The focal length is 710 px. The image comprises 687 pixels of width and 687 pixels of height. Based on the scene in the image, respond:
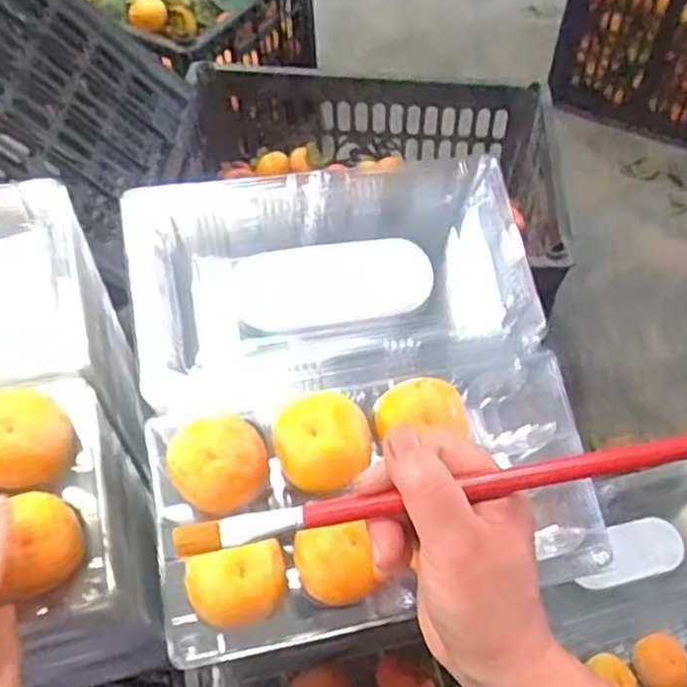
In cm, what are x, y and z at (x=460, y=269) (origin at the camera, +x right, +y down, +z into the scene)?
(8.4, -5.2, 50.3)

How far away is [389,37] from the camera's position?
61.55 inches

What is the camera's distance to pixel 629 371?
1011 mm

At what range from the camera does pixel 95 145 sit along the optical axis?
754mm

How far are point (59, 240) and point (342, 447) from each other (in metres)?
0.269

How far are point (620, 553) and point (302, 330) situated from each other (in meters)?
0.442

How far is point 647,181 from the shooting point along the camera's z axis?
126.9cm

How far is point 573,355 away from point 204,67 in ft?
2.120

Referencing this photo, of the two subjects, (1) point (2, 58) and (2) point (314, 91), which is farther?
(2) point (314, 91)

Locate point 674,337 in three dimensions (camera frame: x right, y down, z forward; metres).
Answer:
(0.506, -0.010, 1.054)

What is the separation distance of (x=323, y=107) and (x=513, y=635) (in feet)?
2.881

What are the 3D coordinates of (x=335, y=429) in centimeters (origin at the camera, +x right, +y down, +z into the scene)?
(-0.4, 4.9, 39.9)

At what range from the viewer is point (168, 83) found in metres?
0.883

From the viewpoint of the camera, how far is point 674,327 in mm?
1040

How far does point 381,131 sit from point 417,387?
2.302ft

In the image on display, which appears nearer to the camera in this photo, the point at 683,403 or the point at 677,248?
the point at 683,403

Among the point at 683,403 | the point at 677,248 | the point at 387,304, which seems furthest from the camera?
the point at 677,248

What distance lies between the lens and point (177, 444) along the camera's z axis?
15.92 inches

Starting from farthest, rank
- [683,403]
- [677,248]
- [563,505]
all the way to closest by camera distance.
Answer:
1. [677,248]
2. [683,403]
3. [563,505]

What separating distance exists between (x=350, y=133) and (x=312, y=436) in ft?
2.411

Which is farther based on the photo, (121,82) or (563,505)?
(121,82)

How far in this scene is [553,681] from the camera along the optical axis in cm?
28.8

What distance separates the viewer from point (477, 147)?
1034mm
